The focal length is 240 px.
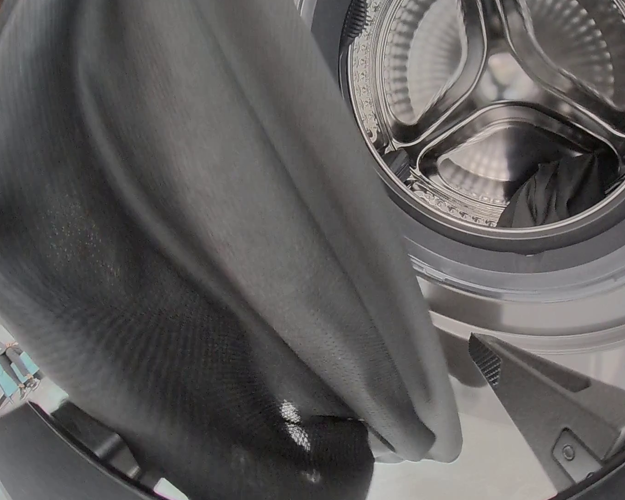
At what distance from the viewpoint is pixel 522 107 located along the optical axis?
232 mm

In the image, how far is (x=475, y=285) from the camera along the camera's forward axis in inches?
6.93

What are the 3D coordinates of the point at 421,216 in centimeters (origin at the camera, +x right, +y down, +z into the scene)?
(12.0, -3.6, 24.5)

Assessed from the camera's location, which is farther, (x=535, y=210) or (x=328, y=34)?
(x=535, y=210)

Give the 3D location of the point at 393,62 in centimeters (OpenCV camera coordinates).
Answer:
(14.7, -36.0, 35.6)

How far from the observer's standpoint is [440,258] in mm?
195

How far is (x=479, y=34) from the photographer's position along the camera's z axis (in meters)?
0.213

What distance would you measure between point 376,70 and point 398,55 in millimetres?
56

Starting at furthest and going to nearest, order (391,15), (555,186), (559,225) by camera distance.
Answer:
(391,15) > (555,186) > (559,225)

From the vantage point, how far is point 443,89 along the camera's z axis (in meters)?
0.312

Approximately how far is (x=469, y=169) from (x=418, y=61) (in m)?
0.231

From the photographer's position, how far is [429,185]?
1.459 feet

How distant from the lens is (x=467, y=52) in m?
0.244

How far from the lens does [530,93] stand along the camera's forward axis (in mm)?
211

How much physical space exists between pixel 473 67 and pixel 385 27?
192 millimetres

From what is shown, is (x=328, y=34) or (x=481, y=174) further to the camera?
(x=481, y=174)

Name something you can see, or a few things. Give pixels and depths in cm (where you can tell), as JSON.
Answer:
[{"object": "drum", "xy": [506, 47], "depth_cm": 19.4}, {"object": "garment", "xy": [164, 212]}, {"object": "dark clothes", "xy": [563, 190], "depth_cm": 18.1}]

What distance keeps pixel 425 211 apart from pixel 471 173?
239 millimetres
